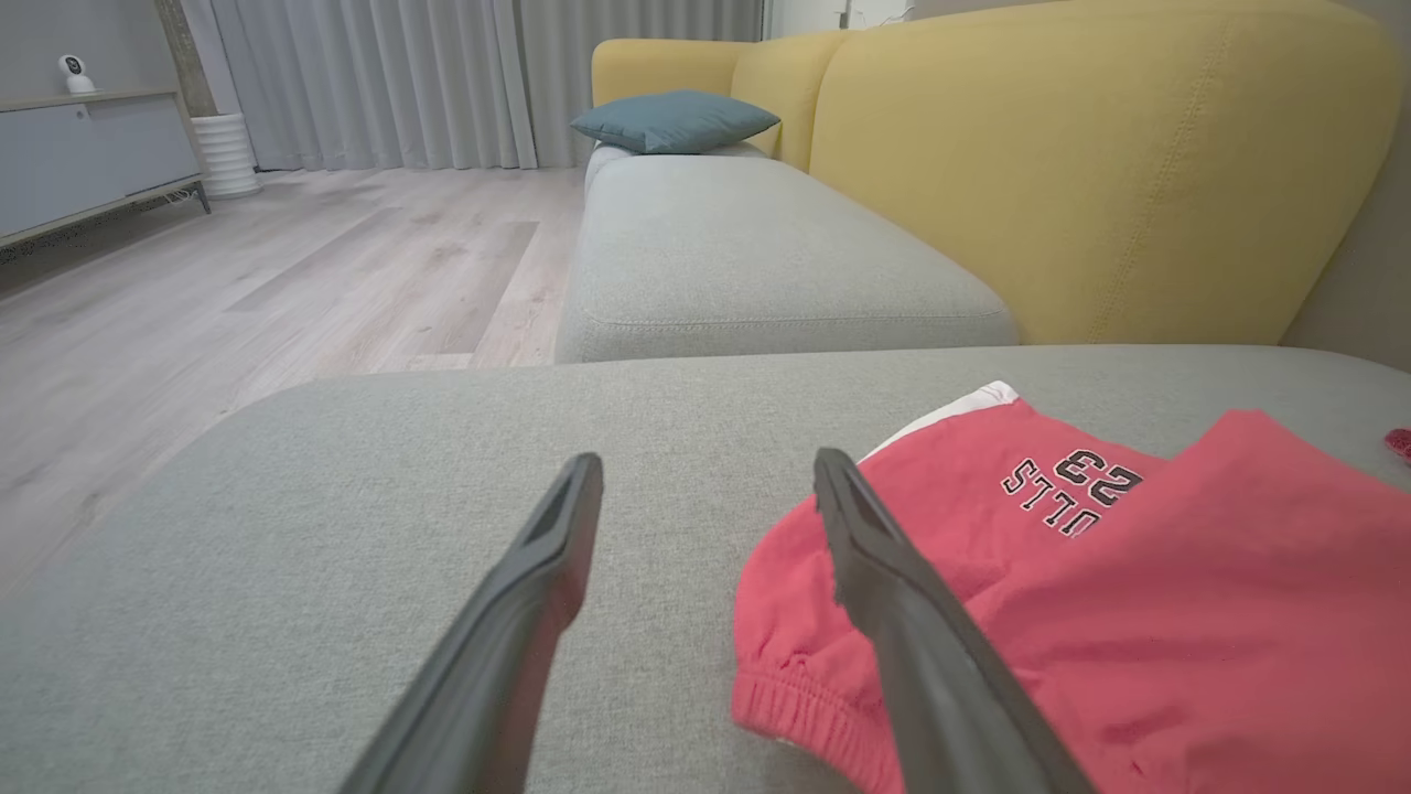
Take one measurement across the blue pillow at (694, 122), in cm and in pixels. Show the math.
True span ≈ 65.8 cm
Endpoints: (572, 122), (779, 122)
Apparent span = 779 - 572 = 207 px
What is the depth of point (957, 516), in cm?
25.5
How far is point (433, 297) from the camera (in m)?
1.518
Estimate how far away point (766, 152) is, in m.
1.804
